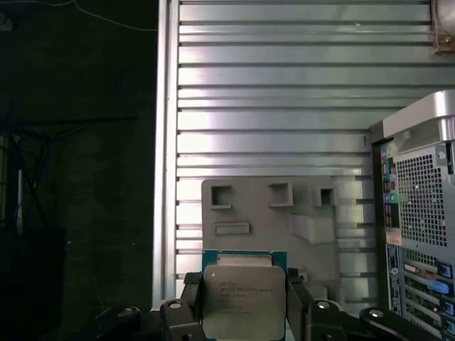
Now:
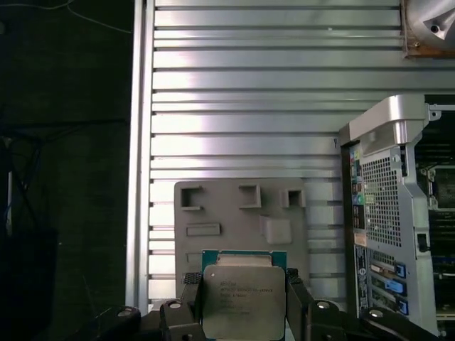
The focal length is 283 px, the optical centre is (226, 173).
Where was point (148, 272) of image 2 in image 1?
[176, 272]
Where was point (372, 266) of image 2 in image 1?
[406, 265]
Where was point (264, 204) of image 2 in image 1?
[295, 202]
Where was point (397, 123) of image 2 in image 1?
[443, 119]
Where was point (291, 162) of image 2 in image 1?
[320, 160]
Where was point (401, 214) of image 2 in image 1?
[447, 213]
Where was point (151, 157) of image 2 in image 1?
[177, 154]
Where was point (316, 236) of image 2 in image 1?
[345, 235]
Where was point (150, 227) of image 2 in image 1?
[176, 226]
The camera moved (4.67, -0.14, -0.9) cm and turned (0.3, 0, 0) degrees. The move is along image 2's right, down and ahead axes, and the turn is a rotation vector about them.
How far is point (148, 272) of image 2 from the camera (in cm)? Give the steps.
In image 1: (176, 272)
Lens distortion: small
Without the rotation = (176, 272) rotated by (-0.3, 0, 0) degrees = (176, 274)
Shift in x = 176 - 148 = 28 px
Pixels from centre = 176 - 226 = -50 px
Depth = (focal length * move right - pixels from centre * move ahead) / shift = (283 * 4.67 - (-50) * (-0.9)) / 28 = (1321.61 - 45) / 28 = 1276.61 / 28 = 45.6 cm
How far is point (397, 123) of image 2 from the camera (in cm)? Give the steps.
In image 1: (443, 119)
Lens distortion: small
Without the rotation = (443, 119) rotated by (-0.3, 0, 0) degrees = (443, 121)
Shift in x = 443 - 397 = 46 px
Pixels from centre = 443 - 226 = 217 px
Depth = (focal length * move right - pixels from centre * move ahead) / shift = (283 * 4.67 - 217 * (-0.9)) / 46 = (1321.61 - (-195.3)) / 46 = 1516.91 / 46 = 33.0 cm
